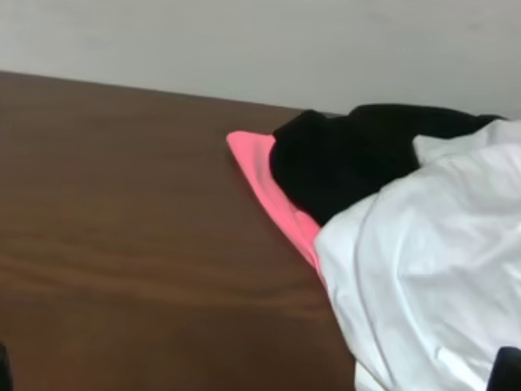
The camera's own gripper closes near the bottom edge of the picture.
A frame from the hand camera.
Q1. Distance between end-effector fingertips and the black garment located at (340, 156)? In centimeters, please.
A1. 35.9 cm.

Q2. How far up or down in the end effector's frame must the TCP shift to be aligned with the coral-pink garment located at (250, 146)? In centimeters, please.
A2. 6.8 cm down.

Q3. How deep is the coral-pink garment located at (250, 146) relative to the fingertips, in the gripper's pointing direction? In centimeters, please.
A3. 36.8 cm.

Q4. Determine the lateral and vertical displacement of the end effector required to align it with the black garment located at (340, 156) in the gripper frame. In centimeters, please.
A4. 8.0 cm right and 6.9 cm down.

